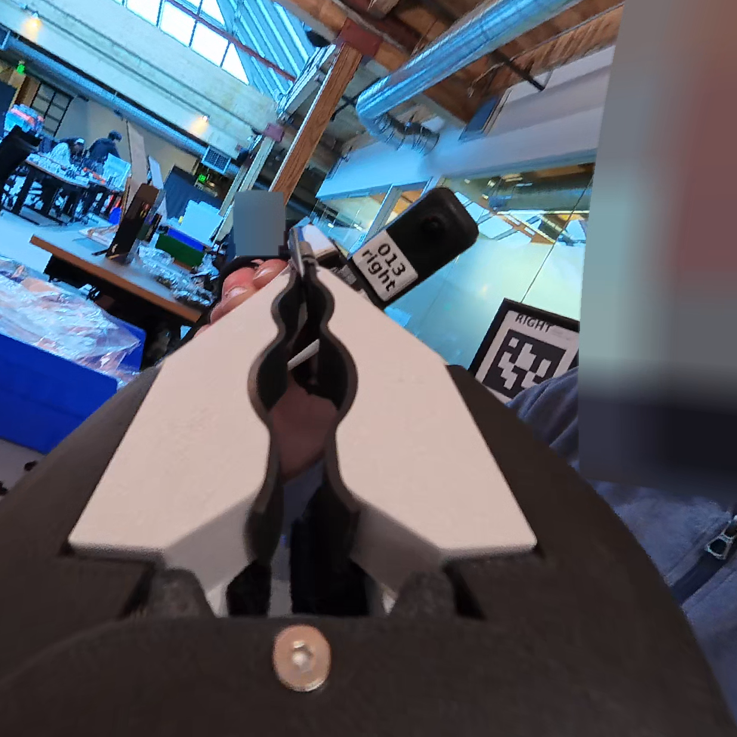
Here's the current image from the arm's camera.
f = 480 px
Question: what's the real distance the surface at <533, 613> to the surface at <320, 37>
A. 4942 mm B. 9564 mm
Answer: A

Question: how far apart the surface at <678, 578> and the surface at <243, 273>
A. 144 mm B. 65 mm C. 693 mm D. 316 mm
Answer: D

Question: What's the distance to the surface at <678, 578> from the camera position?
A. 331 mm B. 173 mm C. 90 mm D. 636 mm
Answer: A

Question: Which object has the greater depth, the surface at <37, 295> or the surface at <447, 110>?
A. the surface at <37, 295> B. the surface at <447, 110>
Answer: B

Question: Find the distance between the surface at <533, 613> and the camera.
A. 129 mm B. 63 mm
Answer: B

